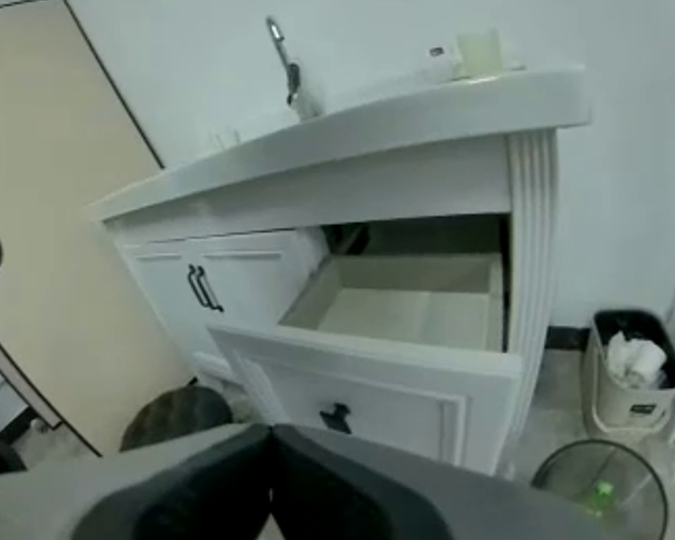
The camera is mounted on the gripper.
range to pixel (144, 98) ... 0.992 metres
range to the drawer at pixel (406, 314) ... 0.448 metres
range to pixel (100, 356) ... 0.873 metres
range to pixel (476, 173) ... 0.323 metres
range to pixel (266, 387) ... 0.335 metres
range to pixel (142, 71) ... 0.920 metres
